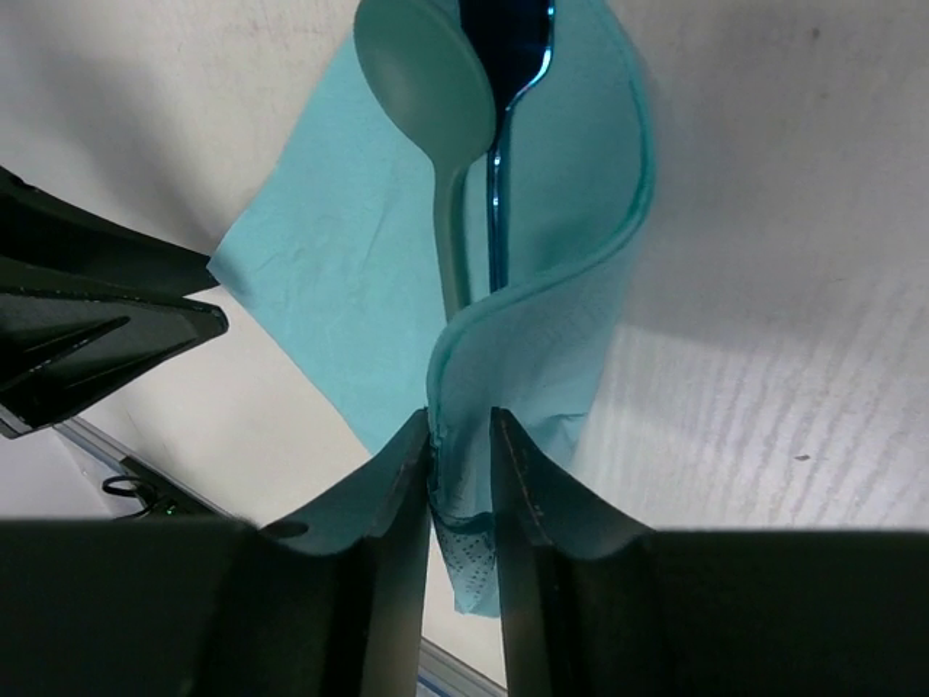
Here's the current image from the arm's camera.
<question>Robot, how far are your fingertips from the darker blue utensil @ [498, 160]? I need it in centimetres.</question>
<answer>7.0 centimetres</answer>
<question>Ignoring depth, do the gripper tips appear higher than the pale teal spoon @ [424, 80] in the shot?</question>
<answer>nope</answer>
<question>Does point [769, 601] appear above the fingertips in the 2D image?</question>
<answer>nope</answer>
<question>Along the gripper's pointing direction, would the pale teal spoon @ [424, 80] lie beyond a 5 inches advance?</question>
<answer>nope</answer>
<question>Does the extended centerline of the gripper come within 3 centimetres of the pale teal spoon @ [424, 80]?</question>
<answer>nope</answer>
